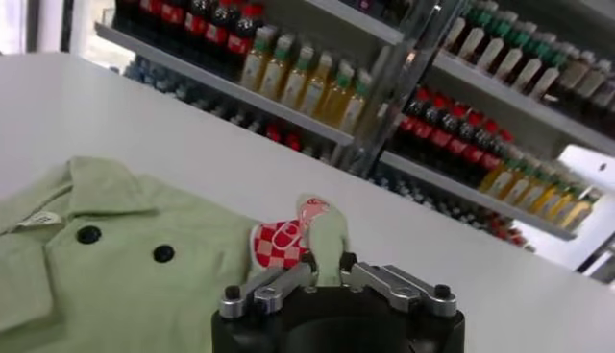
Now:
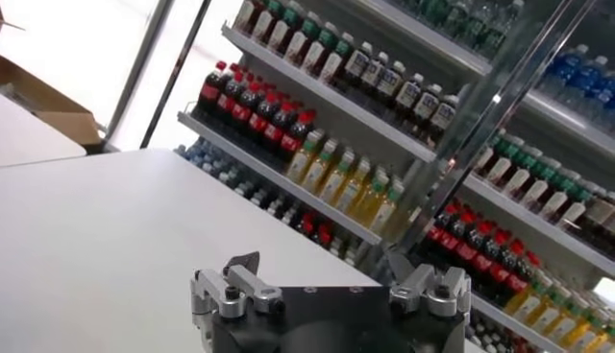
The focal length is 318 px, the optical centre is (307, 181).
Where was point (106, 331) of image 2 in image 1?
out of view
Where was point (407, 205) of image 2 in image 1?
[378, 98]
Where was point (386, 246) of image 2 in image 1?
[359, 144]
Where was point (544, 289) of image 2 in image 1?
[515, 163]
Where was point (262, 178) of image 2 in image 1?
[217, 93]
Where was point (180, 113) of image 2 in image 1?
[98, 25]
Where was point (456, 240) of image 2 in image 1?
[430, 127]
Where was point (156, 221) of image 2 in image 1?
[58, 136]
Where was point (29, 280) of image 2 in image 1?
out of view
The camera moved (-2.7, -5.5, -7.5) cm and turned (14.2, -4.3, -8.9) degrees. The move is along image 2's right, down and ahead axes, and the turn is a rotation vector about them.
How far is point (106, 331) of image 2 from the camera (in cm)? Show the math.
Match in image 1: out of view, so can't triangulate
Depth by eye ≈ 27.1 cm
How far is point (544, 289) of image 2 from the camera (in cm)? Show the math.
Match in image 1: (515, 163)
Lens distortion: small
Without the rotation = (515, 163) rotated by (-14.2, 4.3, 8.9) degrees = (552, 281)
Disparity in x = 552 − 544 = 8 px, too small to triangulate
Depth by eye ≈ 110.9 cm
